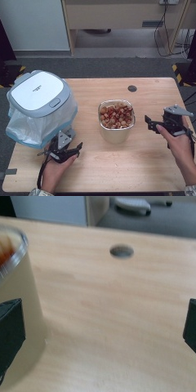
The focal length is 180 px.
How far does the steel tub located at (24, 285) lie from the point of view of this shot?
A. 737 mm
B. 73 mm
C. 341 mm
D. 158 mm
Answer: D
Compare the depth of point (107, 255) and point (135, 347). Which is farther?
A. point (135, 347)
B. point (107, 255)
Answer: B
Need depth of point (168, 224) from the camera.
A. 1663 mm
B. 1174 mm
Answer: A
